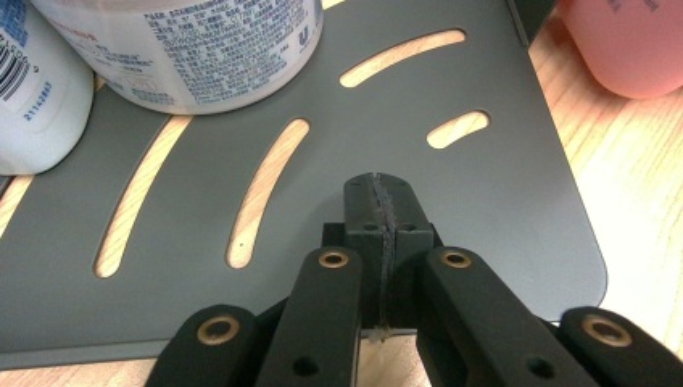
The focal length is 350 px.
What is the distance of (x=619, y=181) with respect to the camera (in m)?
0.117

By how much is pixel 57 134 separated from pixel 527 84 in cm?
16.6

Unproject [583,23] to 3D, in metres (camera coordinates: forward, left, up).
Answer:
(0.122, -0.086, 0.060)

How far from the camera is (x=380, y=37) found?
5.55 inches

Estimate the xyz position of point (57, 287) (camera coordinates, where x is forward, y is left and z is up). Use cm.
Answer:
(10.3, 8.4, -2.8)

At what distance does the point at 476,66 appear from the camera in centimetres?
13.5

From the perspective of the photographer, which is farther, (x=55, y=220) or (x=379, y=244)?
(x=55, y=220)

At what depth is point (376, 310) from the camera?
0.077 metres

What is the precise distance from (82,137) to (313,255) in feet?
0.350

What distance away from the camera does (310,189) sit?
0.115m

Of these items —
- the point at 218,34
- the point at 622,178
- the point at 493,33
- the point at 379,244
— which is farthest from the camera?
the point at 493,33

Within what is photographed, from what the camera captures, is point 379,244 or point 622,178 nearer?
point 379,244

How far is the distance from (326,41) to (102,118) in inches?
3.52

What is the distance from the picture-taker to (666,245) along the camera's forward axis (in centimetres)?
10.8

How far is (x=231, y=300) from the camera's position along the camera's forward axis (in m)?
0.101

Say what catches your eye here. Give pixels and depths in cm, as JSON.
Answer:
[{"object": "jar", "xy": [194, 49], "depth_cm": 9.7}]

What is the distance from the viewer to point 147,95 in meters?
0.115

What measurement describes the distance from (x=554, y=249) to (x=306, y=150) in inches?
3.36
